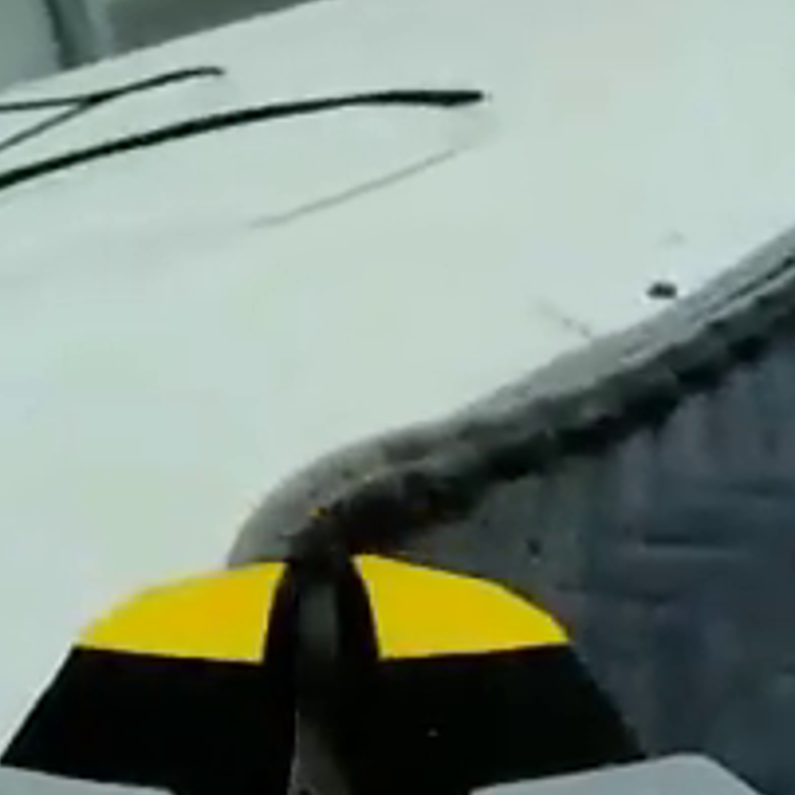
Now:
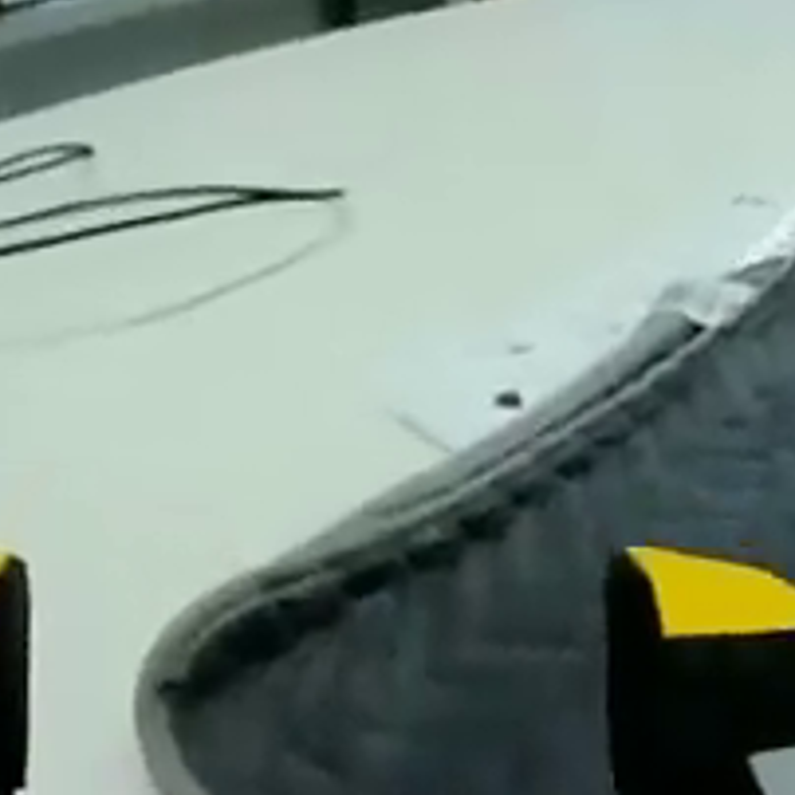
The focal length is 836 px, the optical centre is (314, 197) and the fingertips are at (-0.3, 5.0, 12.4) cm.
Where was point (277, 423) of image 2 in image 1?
[413, 313]
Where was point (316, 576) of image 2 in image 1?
[452, 448]
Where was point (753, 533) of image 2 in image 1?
out of view
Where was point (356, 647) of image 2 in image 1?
[493, 538]
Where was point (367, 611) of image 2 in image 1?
[509, 498]
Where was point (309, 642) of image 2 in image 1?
[438, 531]
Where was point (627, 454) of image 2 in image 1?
out of view
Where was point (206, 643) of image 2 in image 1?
[317, 519]
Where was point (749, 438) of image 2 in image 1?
out of view
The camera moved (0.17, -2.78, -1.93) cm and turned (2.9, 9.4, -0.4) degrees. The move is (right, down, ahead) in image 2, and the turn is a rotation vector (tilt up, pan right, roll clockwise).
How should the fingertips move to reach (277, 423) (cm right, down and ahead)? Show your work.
In image 1: (413, 313)
Lens distortion: small
Without the rotation = (413, 313) rotated by (-2.9, -9.4, 0.4) degrees = (275, 356)
Disparity in y = 356 - 423 = -67 px
Pixels from centre = 356 - 197 = 159 px
Depth = (focal length * move down - pixels from centre * move ahead) / disparity = (836 * (-2.78) - 159 * (-1.93)) / (-67) = (-2324.08 - (-306.87)) / (-67) = -2017.21 / (-67) = 30.1 cm
Right of the camera ~ -1.4 cm
Down from the camera ~ 8.3 cm
Offset = (right, down, depth) - fingertips = (-1.4, 8.3, 30.1) - (-0.3, 5.0, 12.4) = (-1.1, 3.3, 17.7) cm
If I closed now, would that point be between the fingertips? no
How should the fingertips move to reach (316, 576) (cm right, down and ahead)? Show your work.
In image 1: (452, 448)
Lens distortion: too large to triangulate
Depth by eye ~ 16.7 cm
Right of the camera ~ 0.0 cm
Down from the camera ~ 8.2 cm
Offset = (right, down, depth) - fingertips = (0.0, 8.2, 16.7) - (-0.3, 5.0, 12.4) = (0.3, 3.2, 4.3) cm
If I closed now, would that point be between the fingertips? no
